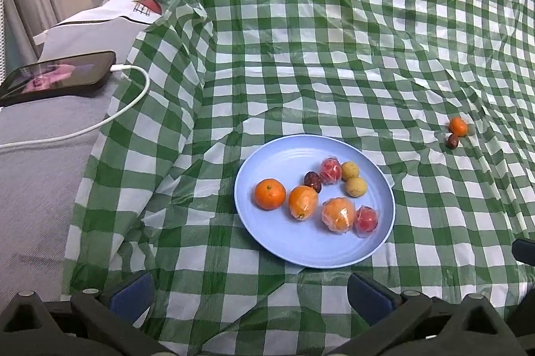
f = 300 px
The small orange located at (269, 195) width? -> 3.7 cm
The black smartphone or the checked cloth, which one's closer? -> The black smartphone
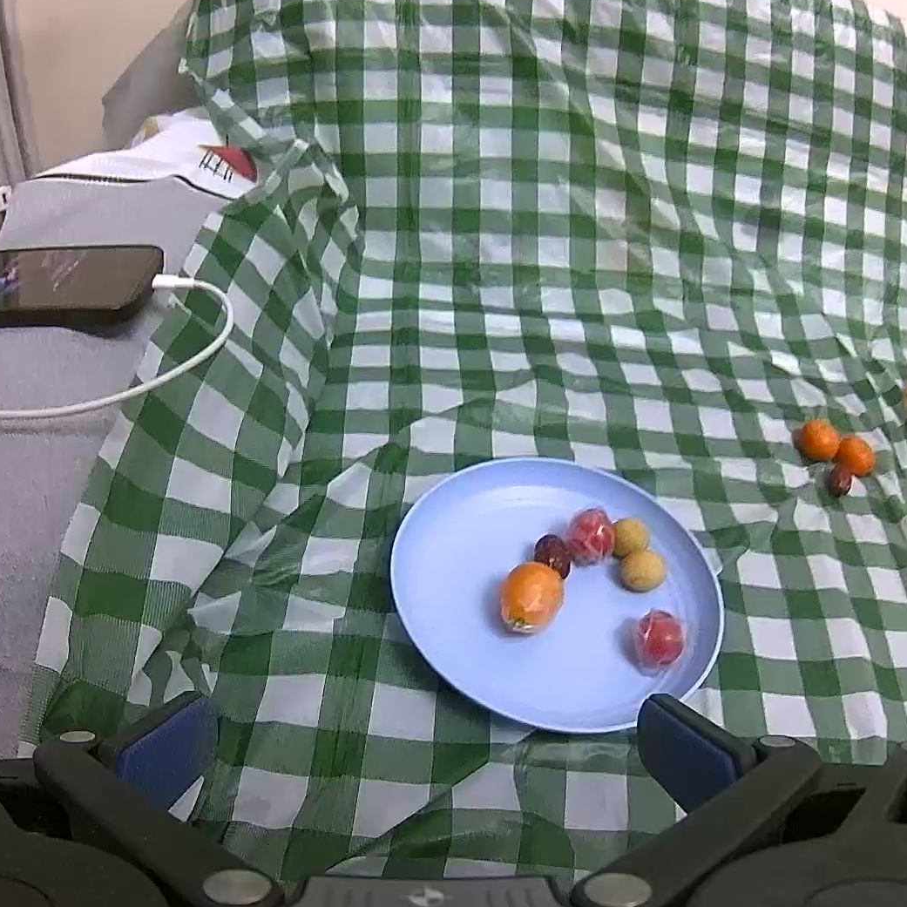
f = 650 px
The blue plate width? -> 19.7 cm
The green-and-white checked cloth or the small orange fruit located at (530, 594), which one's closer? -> The small orange fruit
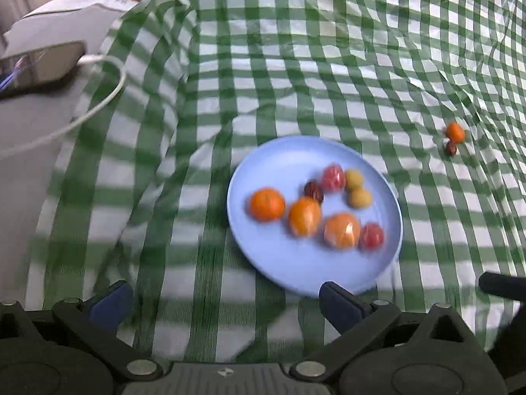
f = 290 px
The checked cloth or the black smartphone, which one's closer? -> The black smartphone
